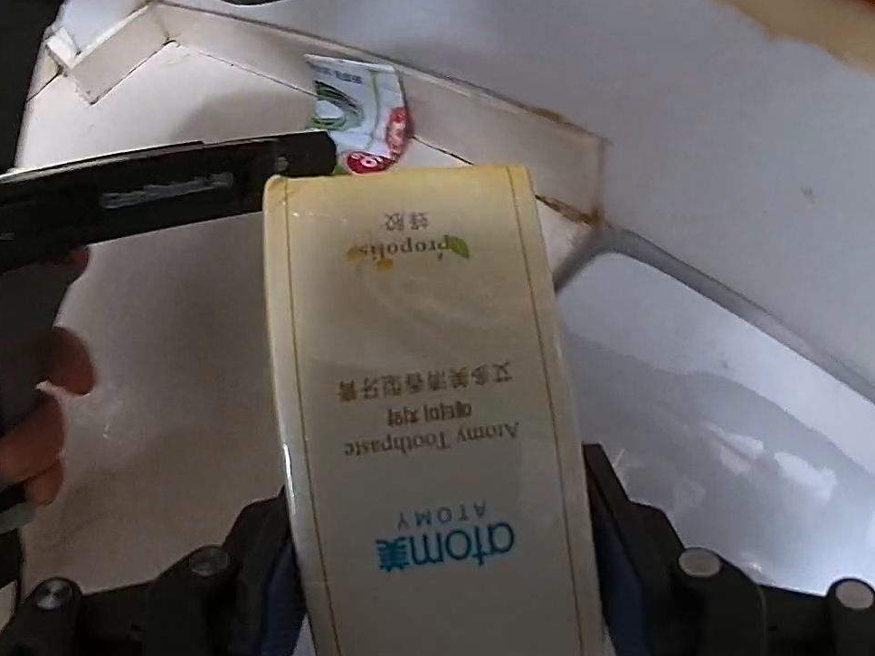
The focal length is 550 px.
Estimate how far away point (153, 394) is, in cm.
20.3
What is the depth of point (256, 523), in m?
0.089
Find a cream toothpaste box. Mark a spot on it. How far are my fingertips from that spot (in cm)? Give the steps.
Where the fingertips would meet: at (457, 462), depth ≈ 12.9 cm
Cream toothpaste box: at (423, 396), depth ≈ 9.1 cm
Ahead = object depth − fingertip depth = 9.1 − 12.9 = -3.8 cm
Right of the fingertips ≈ -0.6 cm
Down from the fingertips ≈ -2.2 cm
Straight-line distance = √(ahead² + right² + down²) = √((-3.8)² + (-0.6)² + (-2.2)²) = 4.4 cm
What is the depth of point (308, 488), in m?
0.085
